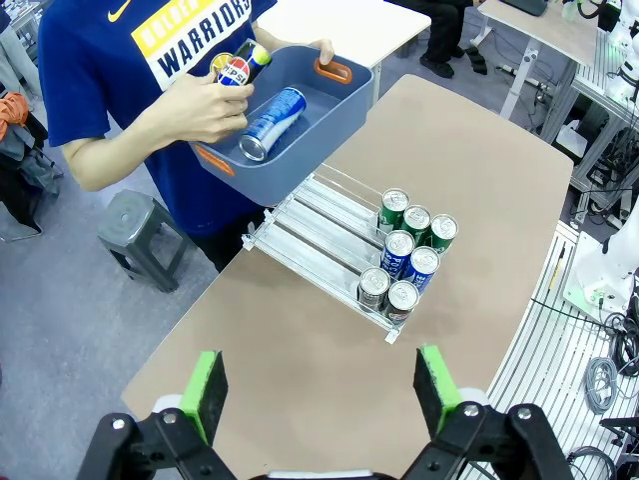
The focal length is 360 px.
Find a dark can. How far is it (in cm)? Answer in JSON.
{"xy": [239, 68], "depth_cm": 45.6}
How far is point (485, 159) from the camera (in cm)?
86.9
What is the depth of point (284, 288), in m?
0.734
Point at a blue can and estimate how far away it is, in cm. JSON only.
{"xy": [271, 108], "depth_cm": 53.2}
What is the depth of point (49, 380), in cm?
142.4
